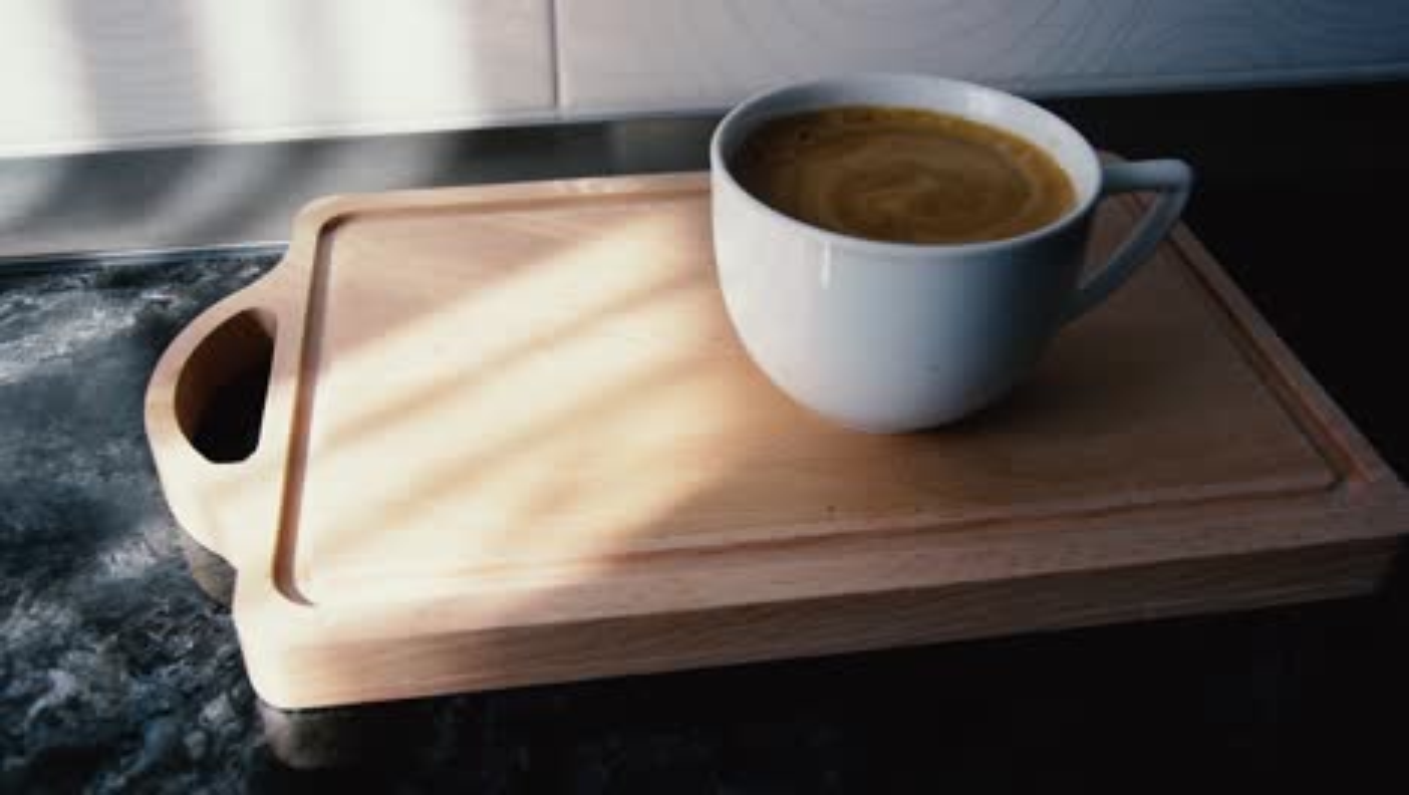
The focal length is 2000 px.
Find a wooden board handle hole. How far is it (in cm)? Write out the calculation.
Pixel: (227, 386)
Endpoints: (209, 459), (248, 311)
Apparent size = √((248 - 209)² + (459 - 311)²) = 153 px
Real size ≈ 4.1 cm
Distance from the camera = focal length · real size / apparent size = 2000 · 4.1 / 153 = 53.6 cm
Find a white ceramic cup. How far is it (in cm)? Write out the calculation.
Pixel: (916, 293)
Endpoints: (730, 305), (1175, 221)
Apparent size = √((1175 - 730)² + (305 - 221)²) = 453 px
Real size ≈ 10.5 cm
Distance from the camera = focal length · real size / apparent size = 2000 · 10.5 / 453 = 46.4 cm
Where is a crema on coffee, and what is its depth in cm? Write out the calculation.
Pixel: (904, 176)
Endpoints: (736, 158), (1073, 194)
Apparent size = √((1073 - 736)² + (194 - 158)²) = 339 px
Real size ≈ 8.3 cm
Distance from the camera = focal length · real size / apparent size = 2000 · 8.3 / 339 = 49.0 cm
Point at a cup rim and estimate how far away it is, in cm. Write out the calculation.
Pixel: (898, 245)
Endpoints: (712, 149), (1100, 191)
Apparent size = √((1100 - 712)² + (191 - 149)²) = 390 px
Real size ≈ 9.2 cm
Distance from the camera = focal length · real size / apparent size = 2000 · 9.2 / 390 = 47.2 cm
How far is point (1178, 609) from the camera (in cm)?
48.0
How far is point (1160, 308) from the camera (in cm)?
54.6
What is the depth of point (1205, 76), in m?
0.65
